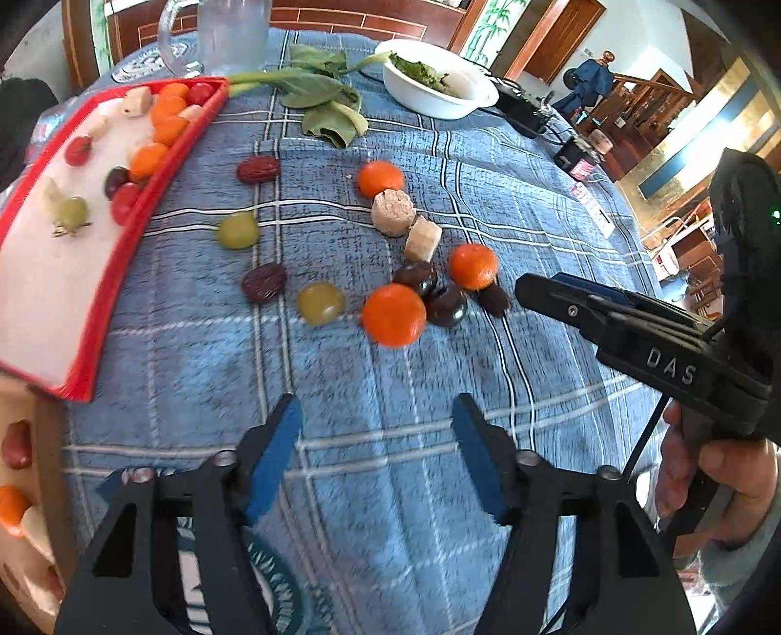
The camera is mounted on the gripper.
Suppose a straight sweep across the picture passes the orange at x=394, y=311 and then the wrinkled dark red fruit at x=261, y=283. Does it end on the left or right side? Left.
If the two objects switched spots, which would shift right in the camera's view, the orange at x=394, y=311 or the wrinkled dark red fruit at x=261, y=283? The wrinkled dark red fruit.
